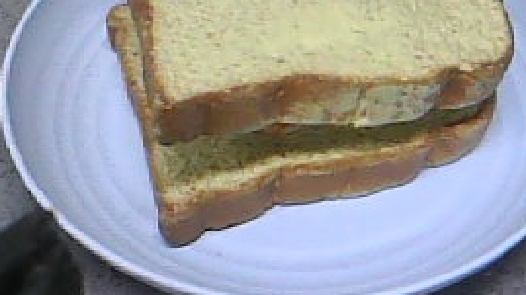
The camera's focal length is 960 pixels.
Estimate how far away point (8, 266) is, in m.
0.093
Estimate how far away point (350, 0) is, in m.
0.354
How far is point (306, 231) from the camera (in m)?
0.342
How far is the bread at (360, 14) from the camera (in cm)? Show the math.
Real span ~ 14.0 cm
Opposite edges: (139, 32), (502, 3)
Apparent span = sqrt((502 - 139)**2 + (32 - 3)**2) = 364 px
Distance from the camera = focal length * real span / apparent span = 960 * 14.0 / 364 = 36.9 cm
